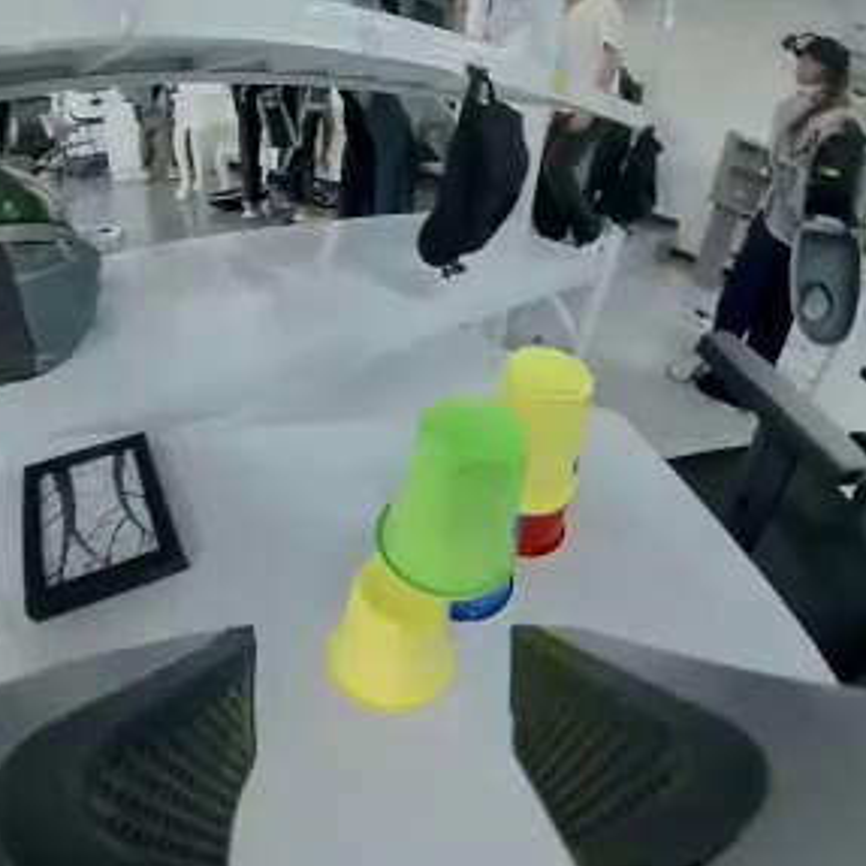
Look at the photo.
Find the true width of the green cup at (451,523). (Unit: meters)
About 0.051 meters.

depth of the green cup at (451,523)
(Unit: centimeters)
About 19.0 centimeters.

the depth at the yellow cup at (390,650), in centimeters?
About 20.6 centimeters.

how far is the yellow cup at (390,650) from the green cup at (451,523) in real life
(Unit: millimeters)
About 75 millimeters.

